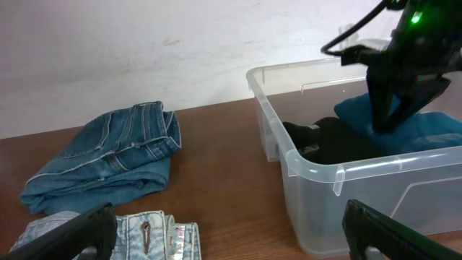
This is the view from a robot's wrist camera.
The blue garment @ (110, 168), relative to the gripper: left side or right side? left
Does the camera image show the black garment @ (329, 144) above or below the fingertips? above
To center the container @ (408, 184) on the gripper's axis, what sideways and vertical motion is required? right by 14.4 centimetres, down by 5.0 centimetres
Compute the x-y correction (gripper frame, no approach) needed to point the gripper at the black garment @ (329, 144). right by 13.0 centimetres, down by 8.0 centimetres
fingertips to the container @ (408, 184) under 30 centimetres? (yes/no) yes
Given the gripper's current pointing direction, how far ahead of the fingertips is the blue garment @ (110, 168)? 21.1 centimetres
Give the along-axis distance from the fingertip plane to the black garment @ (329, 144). 20.0 centimetres
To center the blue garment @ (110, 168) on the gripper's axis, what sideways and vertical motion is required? left by 17.8 centimetres, down by 12.8 centimetres
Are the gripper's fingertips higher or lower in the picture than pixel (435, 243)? higher
